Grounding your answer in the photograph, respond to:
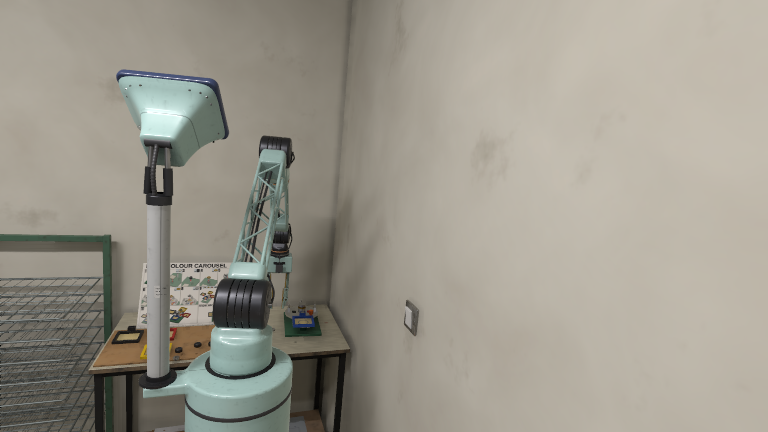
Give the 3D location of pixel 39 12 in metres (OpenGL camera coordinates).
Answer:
(-1.427, 0.843, -1.699)

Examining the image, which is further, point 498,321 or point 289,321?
point 289,321

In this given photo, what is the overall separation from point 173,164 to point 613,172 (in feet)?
3.209

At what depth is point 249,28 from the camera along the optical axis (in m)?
1.969

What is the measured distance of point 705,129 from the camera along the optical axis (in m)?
0.499

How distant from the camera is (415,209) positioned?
128.8 cm

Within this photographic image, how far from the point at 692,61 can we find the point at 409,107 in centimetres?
91.2

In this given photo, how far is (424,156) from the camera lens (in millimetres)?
1239

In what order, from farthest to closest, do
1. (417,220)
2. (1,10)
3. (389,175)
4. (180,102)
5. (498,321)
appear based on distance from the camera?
(1,10) → (389,175) → (417,220) → (180,102) → (498,321)

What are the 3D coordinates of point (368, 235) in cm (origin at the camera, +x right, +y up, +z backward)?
(-6.5, -8.2, -172.7)

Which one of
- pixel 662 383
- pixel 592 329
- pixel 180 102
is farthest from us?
pixel 180 102

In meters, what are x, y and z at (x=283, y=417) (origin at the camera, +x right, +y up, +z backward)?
(-0.285, -0.570, -1.161)

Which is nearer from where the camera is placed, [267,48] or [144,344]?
[144,344]

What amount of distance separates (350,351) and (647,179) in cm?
160.9

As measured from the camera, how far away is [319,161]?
2195 millimetres

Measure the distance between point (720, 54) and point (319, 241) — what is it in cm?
197.1

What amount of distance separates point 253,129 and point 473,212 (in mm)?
1450

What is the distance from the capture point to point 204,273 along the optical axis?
6.634 feet

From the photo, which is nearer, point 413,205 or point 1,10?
point 413,205

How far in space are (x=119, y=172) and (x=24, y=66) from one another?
0.539m

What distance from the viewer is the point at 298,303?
230.0 cm

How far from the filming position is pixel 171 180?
3.292 ft

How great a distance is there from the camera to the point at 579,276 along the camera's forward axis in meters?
0.672
